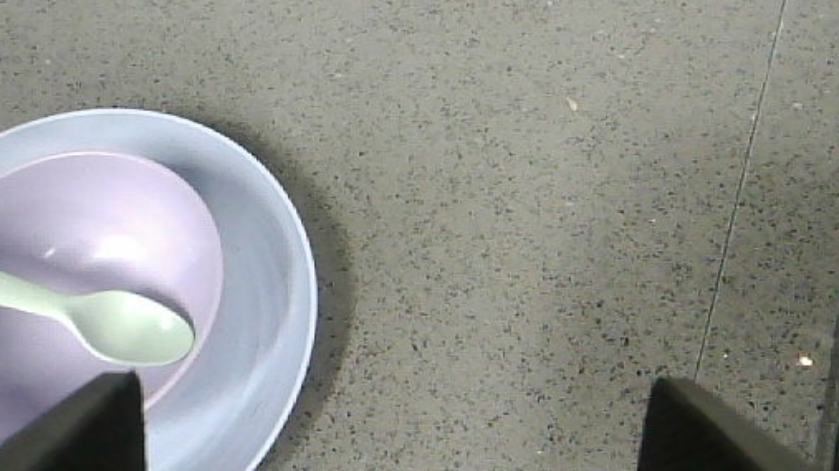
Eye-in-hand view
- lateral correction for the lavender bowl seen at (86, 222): left 6.0 inches
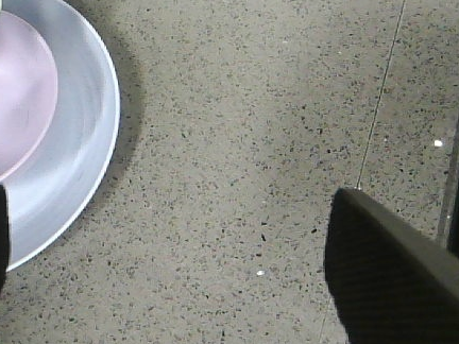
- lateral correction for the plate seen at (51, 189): left 3.3 inches
